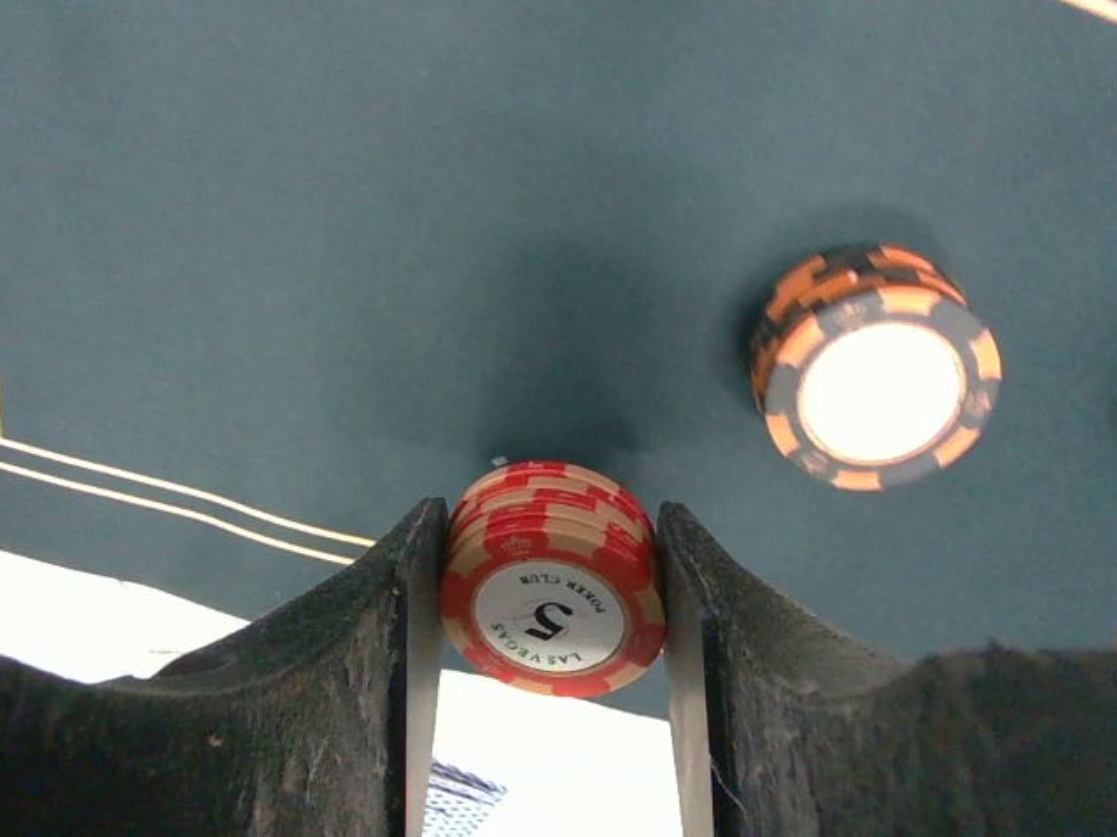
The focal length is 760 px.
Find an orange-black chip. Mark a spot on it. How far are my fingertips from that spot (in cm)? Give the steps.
Where the fingertips would meet: pixel (561, 517), depth ≈ 14.9 cm
Orange-black chip: pixel (874, 368), depth ≈ 12.9 cm
Ahead = object depth - fingertip depth = 12.9 - 14.9 = -2.0 cm
Right of the fingertips ≈ 5.4 cm
Down from the fingertips ≈ -2.8 cm
Straight-line distance = √(ahead² + right² + down²) = √((-2.0)² + 5.4² + (-2.8)²) = 6.4 cm
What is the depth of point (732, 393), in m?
0.157
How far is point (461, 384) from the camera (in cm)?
15.9
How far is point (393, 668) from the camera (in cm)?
7.2
